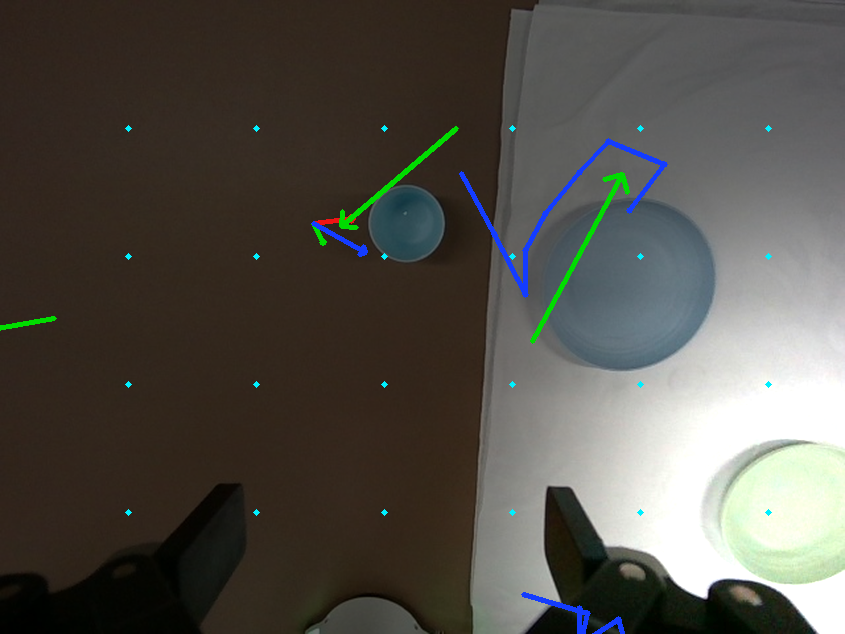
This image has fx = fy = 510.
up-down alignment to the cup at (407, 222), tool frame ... 138 mm up.
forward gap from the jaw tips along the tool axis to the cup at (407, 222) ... 424 mm.
